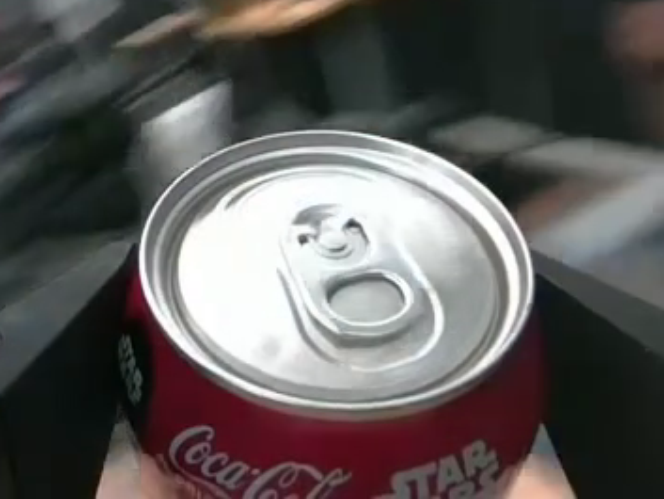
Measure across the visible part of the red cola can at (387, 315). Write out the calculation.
Actual span ≈ 5.3 cm
Edges: (128, 315), (529, 315)
Apparent span = 529 - 128 = 401 px
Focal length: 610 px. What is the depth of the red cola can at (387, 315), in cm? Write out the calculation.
Depth = focal length * actual span / apparent span = 610 * 5.3 / 401 = 8.1 cm
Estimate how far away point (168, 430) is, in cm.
7.7
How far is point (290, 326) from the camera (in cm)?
7.7
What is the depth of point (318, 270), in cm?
8.3
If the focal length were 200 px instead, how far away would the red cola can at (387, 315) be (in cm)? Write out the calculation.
Depth = focal length * actual span / apparent span = 200 * 5.3 / 401 = 2.6 cm
